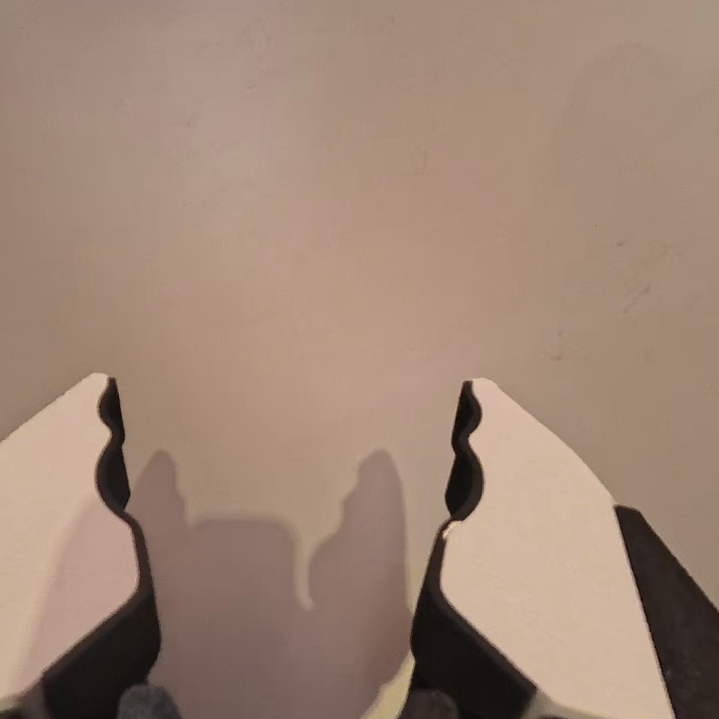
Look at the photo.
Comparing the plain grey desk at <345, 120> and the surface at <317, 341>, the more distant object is the plain grey desk at <345, 120>.
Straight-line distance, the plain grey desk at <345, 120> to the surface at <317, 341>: 14.7 centimeters.
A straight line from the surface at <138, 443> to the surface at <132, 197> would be 14.8 centimeters long.
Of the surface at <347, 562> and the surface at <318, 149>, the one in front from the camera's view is the surface at <347, 562>.
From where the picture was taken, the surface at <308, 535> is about 21.8 centimeters away.
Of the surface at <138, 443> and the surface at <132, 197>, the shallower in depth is the surface at <138, 443>.
